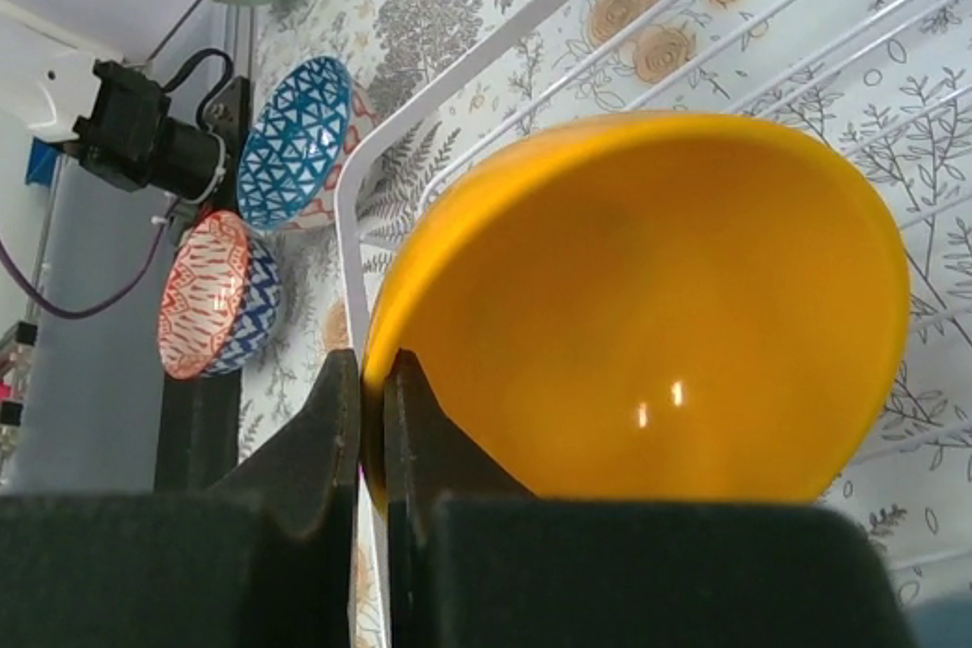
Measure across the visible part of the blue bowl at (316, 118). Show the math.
True size ≈ 11.4 cm
Edge pixels: (267, 229), (341, 64)
Size in pixels = √((341 - 267)² + (229 - 64)²) = 181 px
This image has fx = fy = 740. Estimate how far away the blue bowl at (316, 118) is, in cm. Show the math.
Distance = focal length × true size / size in pixels = 740 × 11.4 / 181 = 46.6 cm
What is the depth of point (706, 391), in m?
0.17
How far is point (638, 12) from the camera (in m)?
0.36
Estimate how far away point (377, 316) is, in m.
0.13
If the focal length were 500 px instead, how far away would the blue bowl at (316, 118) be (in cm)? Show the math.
Distance = focal length × true size / size in pixels = 500 × 11.4 / 181 = 31.5 cm
